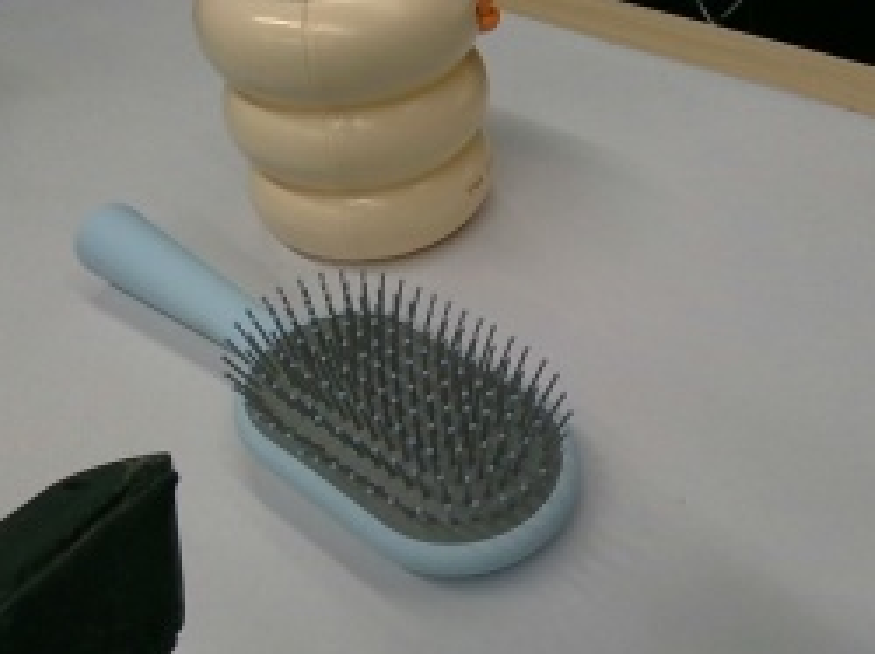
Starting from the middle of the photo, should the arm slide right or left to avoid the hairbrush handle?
Right
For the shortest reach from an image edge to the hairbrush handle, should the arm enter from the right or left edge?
Left
